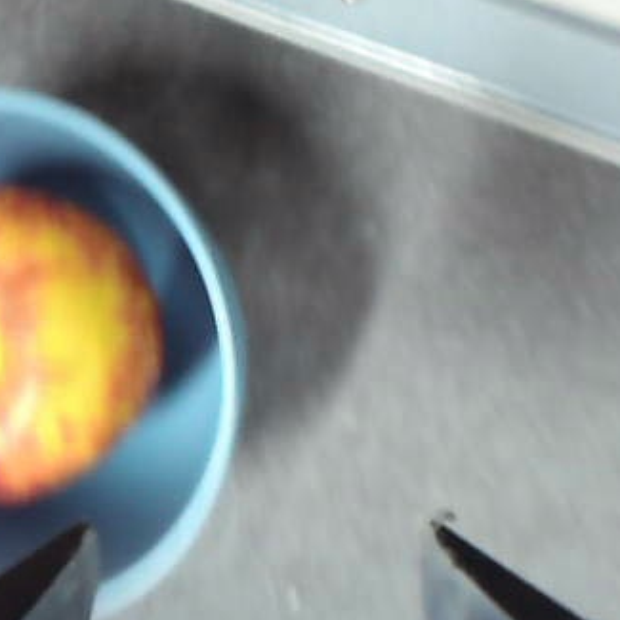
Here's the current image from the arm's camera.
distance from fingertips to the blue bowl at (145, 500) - 9.7 cm
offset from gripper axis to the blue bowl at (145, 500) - left: 3.1 cm, then down: 3.9 cm
